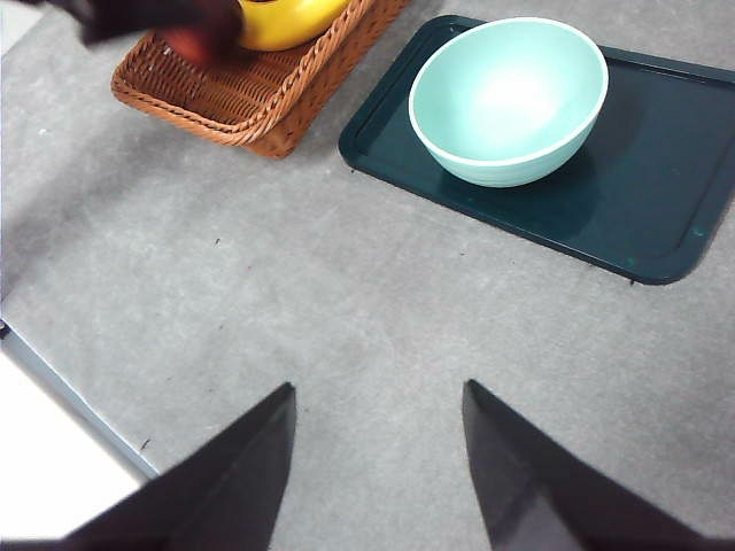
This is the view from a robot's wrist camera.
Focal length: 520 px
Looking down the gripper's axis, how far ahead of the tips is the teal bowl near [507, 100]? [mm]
291 millimeters more.
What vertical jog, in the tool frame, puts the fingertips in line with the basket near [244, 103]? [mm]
Go 46 millimeters up.
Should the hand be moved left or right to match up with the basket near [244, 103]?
My answer: left.
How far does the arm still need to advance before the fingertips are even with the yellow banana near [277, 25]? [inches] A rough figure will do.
About 15 inches.
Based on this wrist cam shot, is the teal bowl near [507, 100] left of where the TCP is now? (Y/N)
N.
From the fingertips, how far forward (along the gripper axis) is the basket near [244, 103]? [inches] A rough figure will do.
Something like 15 inches.
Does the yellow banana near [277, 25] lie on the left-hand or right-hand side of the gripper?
Left.
